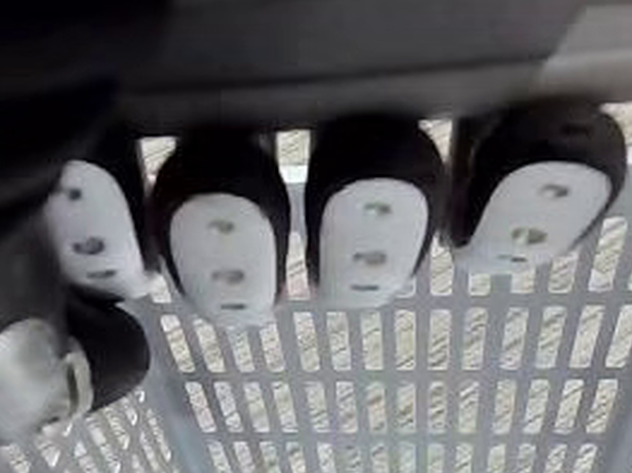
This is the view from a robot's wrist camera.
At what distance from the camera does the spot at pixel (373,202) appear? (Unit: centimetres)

Roughly 9 cm

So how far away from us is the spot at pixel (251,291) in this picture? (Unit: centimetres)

Roughly 10 cm

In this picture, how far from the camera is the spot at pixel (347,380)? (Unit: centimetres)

Roughly 34 cm

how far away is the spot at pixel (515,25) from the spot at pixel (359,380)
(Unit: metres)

Roughly 0.28 m

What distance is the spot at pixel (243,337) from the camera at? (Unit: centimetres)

Roughly 33 cm

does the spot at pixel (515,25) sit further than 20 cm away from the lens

No

